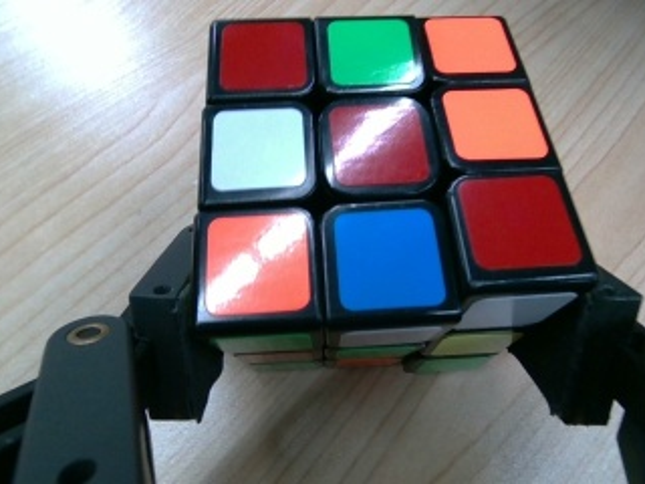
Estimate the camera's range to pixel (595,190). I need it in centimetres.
around 13.2 cm
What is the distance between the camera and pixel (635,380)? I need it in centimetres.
around 6.2 cm
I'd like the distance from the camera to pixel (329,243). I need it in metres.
around 0.056 m
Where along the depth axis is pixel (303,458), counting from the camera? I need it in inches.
around 4.1 in
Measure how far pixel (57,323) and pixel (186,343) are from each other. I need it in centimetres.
around 7.1 cm
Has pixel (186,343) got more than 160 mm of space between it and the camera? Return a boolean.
false
